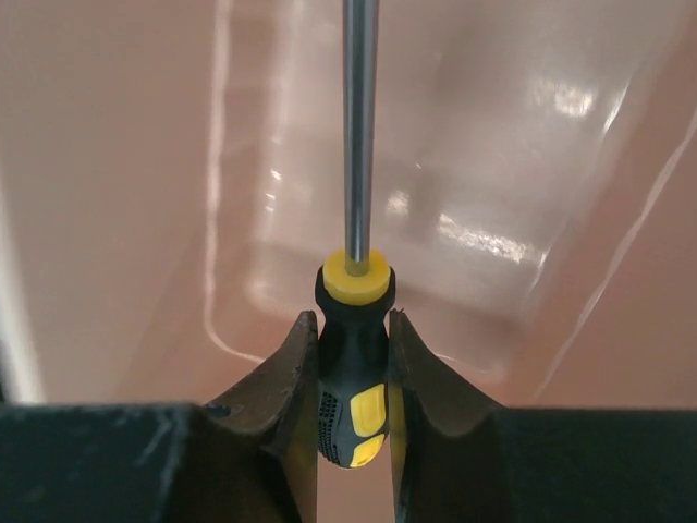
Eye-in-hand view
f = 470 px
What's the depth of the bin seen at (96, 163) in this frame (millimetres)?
155
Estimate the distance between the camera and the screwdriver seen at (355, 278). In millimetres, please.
127
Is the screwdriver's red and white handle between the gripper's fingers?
The handle between the fingers is black and yellow, not red and white.
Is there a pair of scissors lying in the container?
No, there are no scissors in view.
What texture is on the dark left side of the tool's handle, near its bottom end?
Small raised dots
